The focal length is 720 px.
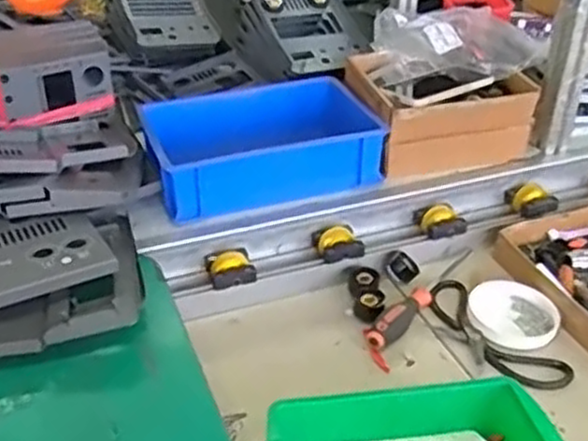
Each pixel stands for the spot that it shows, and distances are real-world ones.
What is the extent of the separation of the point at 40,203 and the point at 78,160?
0.248 ft

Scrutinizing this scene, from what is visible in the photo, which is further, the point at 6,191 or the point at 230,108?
the point at 230,108

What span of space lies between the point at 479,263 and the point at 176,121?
1.510ft

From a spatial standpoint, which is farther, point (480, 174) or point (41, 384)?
point (480, 174)

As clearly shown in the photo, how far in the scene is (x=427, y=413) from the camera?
0.702m

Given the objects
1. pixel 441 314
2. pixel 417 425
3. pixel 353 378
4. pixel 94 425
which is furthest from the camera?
pixel 441 314

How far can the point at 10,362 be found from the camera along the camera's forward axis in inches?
26.41

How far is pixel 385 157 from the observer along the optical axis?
37.82 inches

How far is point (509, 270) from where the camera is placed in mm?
935

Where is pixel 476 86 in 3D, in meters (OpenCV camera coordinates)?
(0.251, -0.185, 1.011)

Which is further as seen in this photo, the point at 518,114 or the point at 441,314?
the point at 518,114

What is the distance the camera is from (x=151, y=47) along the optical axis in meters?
1.188

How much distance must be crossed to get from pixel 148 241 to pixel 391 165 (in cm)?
33.8

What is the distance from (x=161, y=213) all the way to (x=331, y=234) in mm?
216

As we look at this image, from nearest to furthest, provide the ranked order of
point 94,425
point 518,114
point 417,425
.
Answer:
point 94,425
point 417,425
point 518,114

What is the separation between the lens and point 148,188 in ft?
2.951

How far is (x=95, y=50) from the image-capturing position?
0.992 metres

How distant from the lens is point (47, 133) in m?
0.983

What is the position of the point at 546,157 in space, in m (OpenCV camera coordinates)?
(0.359, -0.090, 1.049)

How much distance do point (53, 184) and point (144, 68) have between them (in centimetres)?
45.3

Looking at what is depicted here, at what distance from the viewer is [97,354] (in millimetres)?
688

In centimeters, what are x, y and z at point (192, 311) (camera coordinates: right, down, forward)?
(-12.2, 10.9, 86.1)

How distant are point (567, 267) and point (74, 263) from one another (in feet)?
1.937
